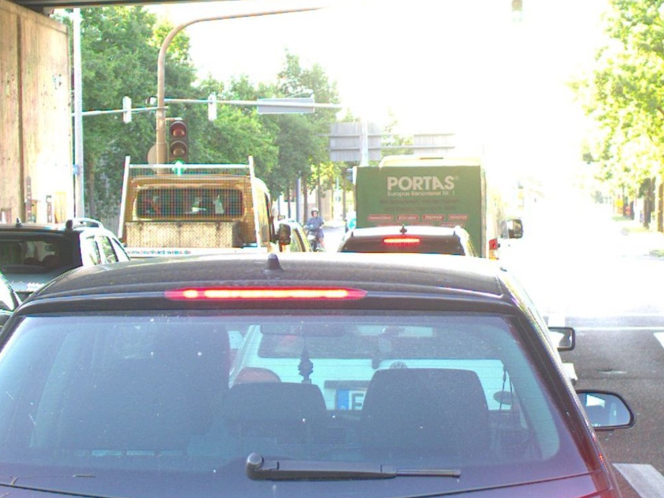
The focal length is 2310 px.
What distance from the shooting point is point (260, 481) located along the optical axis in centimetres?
431

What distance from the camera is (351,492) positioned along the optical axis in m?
4.33

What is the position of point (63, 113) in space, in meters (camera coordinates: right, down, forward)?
(-4.20, -2.11, 36.06)

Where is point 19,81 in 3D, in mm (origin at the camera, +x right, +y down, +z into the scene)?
(-4487, -2385, 33089)

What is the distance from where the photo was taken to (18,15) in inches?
1303

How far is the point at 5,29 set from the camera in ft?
106

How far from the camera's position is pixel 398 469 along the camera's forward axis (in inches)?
177

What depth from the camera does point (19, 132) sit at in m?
33.0

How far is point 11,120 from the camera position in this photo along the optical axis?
32.6 meters

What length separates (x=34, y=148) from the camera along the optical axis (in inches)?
1338

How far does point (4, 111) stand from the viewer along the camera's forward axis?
3215 cm

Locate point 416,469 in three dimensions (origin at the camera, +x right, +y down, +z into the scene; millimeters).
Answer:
(164, 425, 4478)

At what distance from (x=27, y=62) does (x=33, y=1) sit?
3.34 ft
